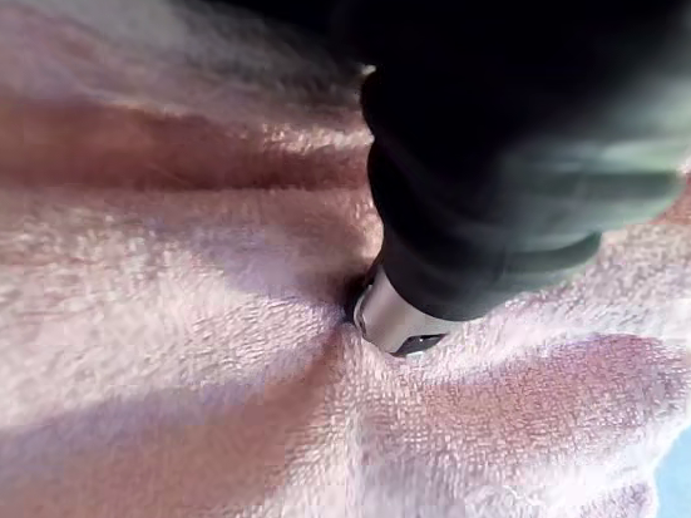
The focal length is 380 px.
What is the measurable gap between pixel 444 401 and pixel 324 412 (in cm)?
3.5

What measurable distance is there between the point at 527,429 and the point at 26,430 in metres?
0.135

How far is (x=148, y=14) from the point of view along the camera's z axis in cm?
9.3

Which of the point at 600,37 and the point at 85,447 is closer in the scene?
the point at 600,37

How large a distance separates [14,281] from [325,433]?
82 mm

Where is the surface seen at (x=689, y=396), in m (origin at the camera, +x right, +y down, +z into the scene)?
(0.107, 0.043, 0.113)

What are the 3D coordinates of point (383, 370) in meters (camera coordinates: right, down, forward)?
(0.010, 0.031, 0.104)

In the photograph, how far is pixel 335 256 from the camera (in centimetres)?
9.5

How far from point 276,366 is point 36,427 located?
0.206ft

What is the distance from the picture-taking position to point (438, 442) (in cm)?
10.2

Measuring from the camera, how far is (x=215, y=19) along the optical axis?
0.094m

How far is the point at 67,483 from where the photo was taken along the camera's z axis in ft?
0.322

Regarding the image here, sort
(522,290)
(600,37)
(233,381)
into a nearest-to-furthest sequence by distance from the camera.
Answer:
(600,37)
(522,290)
(233,381)

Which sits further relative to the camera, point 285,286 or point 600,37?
point 285,286

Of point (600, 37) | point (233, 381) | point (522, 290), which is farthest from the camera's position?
point (233, 381)

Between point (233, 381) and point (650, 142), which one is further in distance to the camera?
point (233, 381)

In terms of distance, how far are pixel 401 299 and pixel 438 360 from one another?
37 mm

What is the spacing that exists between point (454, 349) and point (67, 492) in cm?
10.9

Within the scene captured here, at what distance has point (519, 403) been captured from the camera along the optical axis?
0.358 ft

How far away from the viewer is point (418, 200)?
0.221 feet

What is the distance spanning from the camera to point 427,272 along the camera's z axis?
77mm

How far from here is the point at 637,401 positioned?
112 mm

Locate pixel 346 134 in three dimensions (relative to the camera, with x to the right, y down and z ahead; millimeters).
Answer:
(0, -31, 96)
